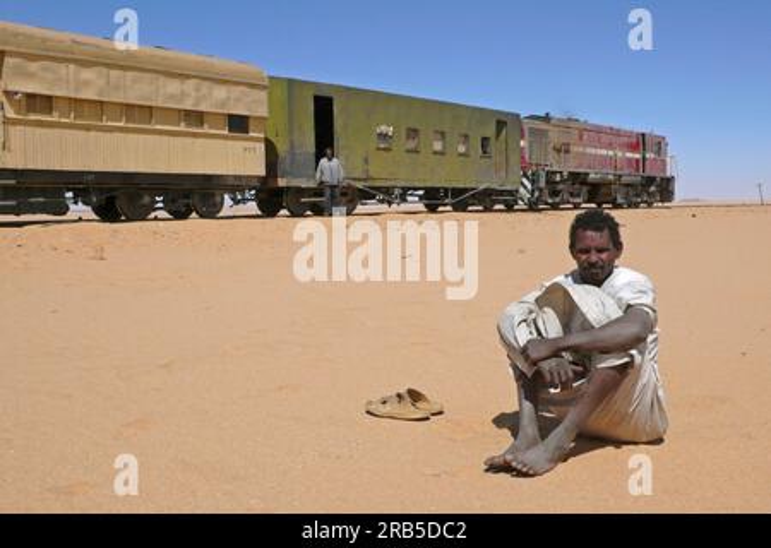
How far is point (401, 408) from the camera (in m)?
4.148
